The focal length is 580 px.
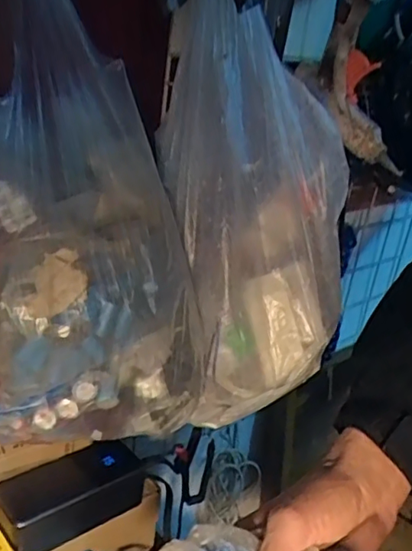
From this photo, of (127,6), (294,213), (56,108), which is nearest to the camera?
(56,108)

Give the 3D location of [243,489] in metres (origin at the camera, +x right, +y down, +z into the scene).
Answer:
(0.058, 0.333, 0.881)

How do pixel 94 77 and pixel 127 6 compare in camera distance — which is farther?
pixel 127 6

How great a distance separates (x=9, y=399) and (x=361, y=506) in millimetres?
228

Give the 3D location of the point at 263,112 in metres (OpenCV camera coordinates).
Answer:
(0.046, -0.130, 0.476)

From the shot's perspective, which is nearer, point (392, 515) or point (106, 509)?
point (392, 515)

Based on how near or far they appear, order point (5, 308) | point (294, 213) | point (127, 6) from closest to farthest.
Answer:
point (5, 308) < point (127, 6) < point (294, 213)

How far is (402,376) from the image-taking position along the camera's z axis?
40.8cm

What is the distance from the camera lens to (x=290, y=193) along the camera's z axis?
0.50 m

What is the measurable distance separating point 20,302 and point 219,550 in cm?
18.3

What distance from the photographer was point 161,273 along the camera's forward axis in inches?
14.76

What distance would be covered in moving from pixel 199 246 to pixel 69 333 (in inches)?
6.78

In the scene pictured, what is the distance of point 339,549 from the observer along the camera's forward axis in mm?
349

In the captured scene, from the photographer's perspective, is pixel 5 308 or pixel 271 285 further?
pixel 271 285

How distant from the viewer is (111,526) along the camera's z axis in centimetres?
51.6

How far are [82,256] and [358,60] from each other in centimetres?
30.2

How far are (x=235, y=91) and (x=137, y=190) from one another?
14.7cm

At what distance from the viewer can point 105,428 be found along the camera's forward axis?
14.95 inches

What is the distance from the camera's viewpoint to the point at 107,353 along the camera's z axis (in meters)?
0.35

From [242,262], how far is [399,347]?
0.14 metres

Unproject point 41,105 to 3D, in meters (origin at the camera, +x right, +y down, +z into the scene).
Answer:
(-0.101, -0.105, 0.356)

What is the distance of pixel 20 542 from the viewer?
449mm

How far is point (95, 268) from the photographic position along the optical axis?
346 millimetres
